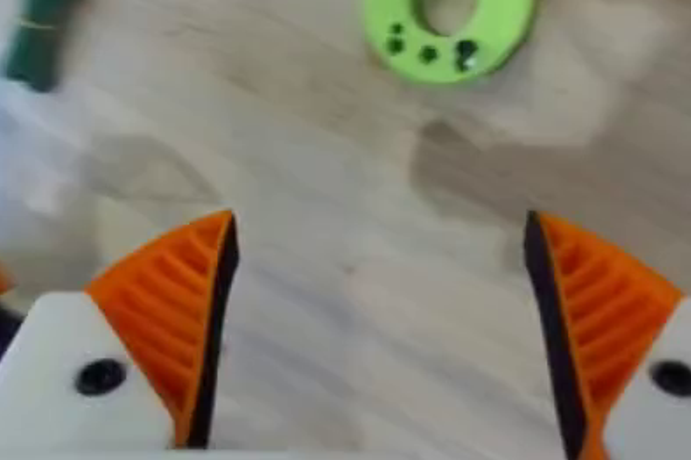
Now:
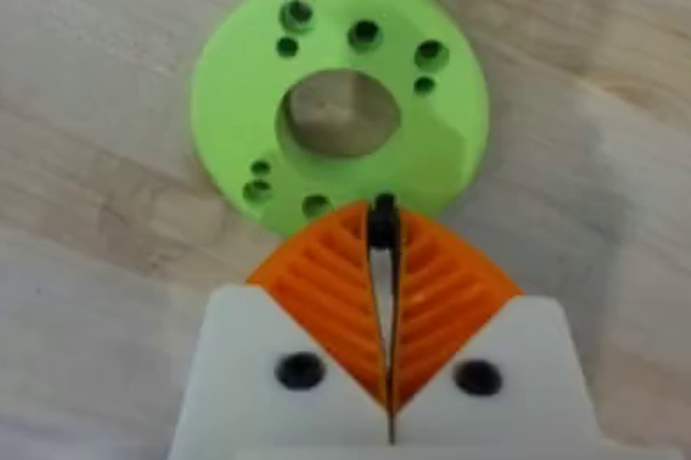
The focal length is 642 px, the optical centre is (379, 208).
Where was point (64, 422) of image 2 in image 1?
[266, 253]
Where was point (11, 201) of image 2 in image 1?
[261, 76]
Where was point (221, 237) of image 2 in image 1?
[376, 100]
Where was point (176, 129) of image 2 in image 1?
[355, 23]
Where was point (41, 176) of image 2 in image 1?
[279, 59]
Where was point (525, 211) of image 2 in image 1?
[576, 74]
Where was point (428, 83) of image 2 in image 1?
out of view
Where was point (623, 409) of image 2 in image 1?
[681, 266]
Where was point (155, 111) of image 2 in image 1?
[344, 12]
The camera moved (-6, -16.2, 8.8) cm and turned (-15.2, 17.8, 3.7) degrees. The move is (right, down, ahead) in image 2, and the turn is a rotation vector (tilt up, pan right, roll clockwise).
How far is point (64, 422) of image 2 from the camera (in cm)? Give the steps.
Match in image 1: (266, 253)
Lens distortion: small
Without the rotation = (266, 253) rotated by (15.2, -17.8, -3.7) degrees = (34, 90)
Parallax in y = 90 − 422 = -332 px
Pixels from centre = 90 − 208 = -118 px
Depth = (focal length × move down − pixels from centre × move ahead) ÷ parallax = (642 × (-16.2) − (-118) × 8.8) ÷ (-332) = (-10400.4 − (-1038.4)) ÷ (-332) = -9362 ÷ (-332) = 28.2 cm
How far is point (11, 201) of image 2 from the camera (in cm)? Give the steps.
Match in image 1: (261, 76)
Lens distortion: small
Without the rotation = (261, 76) rotated by (15.2, -17.8, -3.7) degrees = (-10, -131)
Parallax in y = -131 − 201 = -332 px
Pixels from centre = -131 − 208 = -339 px
Depth = (focal length × move down − pixels from centre × move ahead) ÷ parallax = (642 × (-16.2) − (-339) × 8.8) ÷ (-332) = (-10400.4 − (-2983.2)) ÷ (-332) = -7417.2 ÷ (-332) = 22.3 cm
